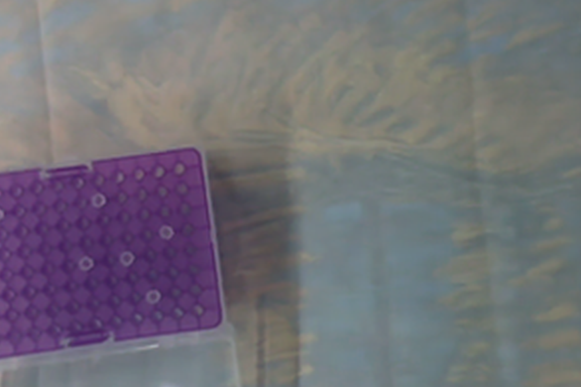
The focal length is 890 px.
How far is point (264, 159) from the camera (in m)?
0.43
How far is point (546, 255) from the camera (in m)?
0.43
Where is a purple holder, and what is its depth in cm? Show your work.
Location: (74, 245)
Opposite edges: (64, 167), (87, 344)
Apparent span = sqrt((87 - 64)^2 + (344 - 167)^2) = 178 px
Real span: about 7.8 cm
Distance = focal length * real span / apparent span = 890 * 7.8 / 178 = 39.0 cm
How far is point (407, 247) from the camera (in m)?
0.43
